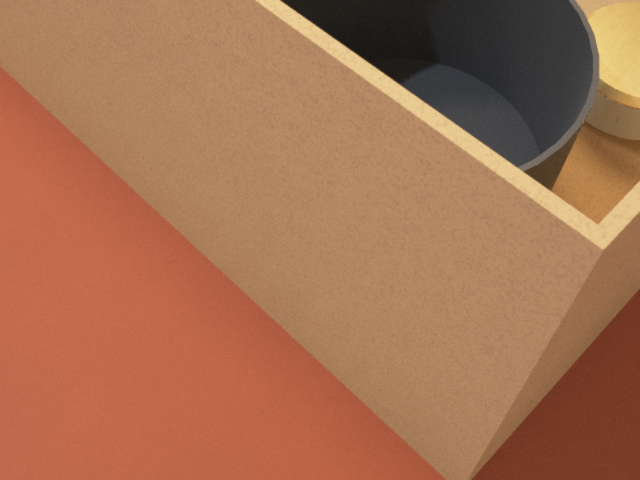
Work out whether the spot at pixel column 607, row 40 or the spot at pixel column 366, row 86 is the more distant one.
I think the spot at pixel column 607, row 40.
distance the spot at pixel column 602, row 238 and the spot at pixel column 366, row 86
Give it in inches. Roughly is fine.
Around 3 in, point to point.
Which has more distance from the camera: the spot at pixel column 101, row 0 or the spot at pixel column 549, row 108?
The spot at pixel column 549, row 108 is more distant.
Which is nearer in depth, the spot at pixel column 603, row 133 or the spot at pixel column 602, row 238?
The spot at pixel column 602, row 238, I think.
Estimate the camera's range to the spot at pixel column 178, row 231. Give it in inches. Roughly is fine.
It's about 17 in away.
